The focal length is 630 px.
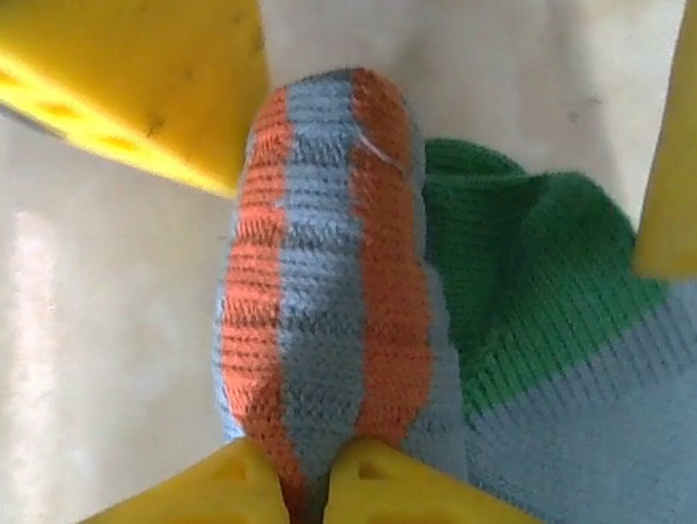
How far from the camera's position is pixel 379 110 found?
0.091 m

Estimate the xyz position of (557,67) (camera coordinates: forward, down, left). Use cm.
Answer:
(14.1, -4.3, -4.6)

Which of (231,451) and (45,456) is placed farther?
(45,456)

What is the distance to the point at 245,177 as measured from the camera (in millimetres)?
94

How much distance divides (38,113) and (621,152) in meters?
0.116

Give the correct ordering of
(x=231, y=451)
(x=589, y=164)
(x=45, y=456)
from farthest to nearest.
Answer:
(x=589, y=164) → (x=45, y=456) → (x=231, y=451)

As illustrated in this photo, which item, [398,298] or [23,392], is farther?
[23,392]

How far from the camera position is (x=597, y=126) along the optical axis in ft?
0.458

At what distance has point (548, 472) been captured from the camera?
122 mm

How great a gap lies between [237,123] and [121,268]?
0.134ft

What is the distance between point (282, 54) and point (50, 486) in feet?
0.325

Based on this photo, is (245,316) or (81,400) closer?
(245,316)

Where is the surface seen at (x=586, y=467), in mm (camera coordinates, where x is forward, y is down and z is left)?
(123, 38, -44)

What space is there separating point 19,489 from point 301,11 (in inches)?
4.47

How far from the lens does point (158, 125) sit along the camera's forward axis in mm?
87

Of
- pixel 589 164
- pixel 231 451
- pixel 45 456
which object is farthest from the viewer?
pixel 589 164

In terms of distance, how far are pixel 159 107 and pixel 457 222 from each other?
0.059 m

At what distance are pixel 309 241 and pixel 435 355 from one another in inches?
1.00

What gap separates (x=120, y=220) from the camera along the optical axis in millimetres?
124

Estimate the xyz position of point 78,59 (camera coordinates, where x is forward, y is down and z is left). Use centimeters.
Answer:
(7.1, -2.4, 3.2)

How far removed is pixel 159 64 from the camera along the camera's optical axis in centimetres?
8.3

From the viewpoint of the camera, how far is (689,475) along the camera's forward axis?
0.125 m

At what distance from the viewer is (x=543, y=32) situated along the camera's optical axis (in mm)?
143
